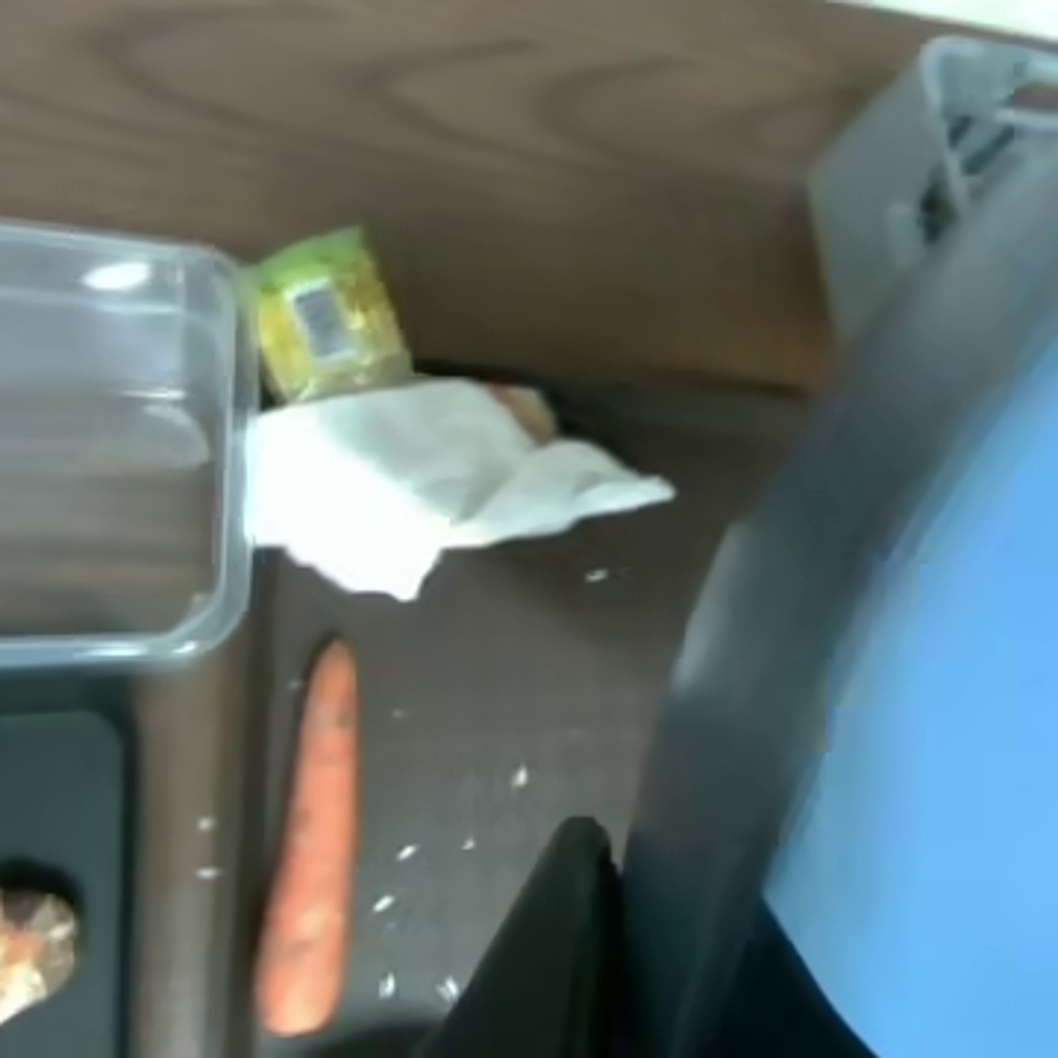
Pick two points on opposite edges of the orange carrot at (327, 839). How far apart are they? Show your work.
Physical span ~ 2.5 cm
Edges: (284, 833), (357, 844)
Span in pixels = sqrt((357 - 284)**2 + (844 - 833)**2) = 74 px
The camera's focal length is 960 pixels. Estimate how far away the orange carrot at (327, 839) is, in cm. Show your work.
Depth = focal length * physical span / span in pixels = 960 * 2.5 / 74 = 32.4 cm
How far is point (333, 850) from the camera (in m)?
0.339
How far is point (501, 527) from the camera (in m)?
0.397
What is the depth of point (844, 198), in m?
0.508
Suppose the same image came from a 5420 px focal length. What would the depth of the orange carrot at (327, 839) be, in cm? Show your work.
Depth = focal length * physical span / span in pixels = 5420 * 2.5 / 74 = 183.1 cm
